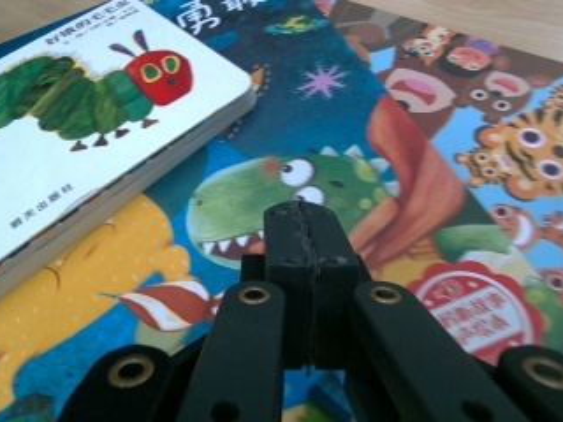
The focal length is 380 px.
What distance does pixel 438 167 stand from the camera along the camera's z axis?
0.452 ft

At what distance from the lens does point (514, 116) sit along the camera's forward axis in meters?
0.15

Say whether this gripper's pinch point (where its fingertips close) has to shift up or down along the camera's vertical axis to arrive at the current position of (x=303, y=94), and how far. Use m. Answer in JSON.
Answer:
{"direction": "up", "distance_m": 0.058}

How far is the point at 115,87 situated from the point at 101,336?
0.11m

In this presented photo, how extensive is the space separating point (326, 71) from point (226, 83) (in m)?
0.05

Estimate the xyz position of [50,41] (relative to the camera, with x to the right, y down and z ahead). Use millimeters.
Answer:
(-126, -92, 201)

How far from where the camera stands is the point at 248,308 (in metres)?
0.06

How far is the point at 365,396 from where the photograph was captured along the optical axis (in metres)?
0.07

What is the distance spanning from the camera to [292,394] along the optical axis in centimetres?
10.7

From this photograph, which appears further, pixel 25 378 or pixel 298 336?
pixel 25 378

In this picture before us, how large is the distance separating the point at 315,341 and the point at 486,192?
0.320ft

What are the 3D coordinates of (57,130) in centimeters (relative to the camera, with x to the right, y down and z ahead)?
(-9.6, -3.4, 15.9)

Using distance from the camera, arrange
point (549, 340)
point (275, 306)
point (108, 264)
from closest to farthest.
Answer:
point (275, 306)
point (549, 340)
point (108, 264)

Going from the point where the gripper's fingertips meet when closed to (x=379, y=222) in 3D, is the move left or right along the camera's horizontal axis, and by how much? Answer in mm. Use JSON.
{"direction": "right", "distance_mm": 29}

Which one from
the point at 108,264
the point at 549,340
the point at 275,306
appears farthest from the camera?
the point at 108,264

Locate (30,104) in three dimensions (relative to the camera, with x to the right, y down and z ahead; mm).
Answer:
(-117, -50, 172)

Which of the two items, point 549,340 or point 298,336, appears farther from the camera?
point 549,340

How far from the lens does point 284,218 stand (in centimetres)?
9.1

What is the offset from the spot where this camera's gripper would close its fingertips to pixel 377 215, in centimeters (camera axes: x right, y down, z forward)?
(2.9, -0.5, 1.9)

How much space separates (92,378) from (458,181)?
0.407 ft

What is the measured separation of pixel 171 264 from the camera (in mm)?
134

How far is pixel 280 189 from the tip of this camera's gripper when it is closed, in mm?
35

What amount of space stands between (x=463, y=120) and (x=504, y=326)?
8.5 centimetres

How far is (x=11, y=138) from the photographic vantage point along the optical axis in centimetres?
16.1

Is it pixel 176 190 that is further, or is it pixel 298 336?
pixel 176 190

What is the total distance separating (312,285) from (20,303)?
12.2cm

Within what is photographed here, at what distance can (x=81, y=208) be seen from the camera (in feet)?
0.46
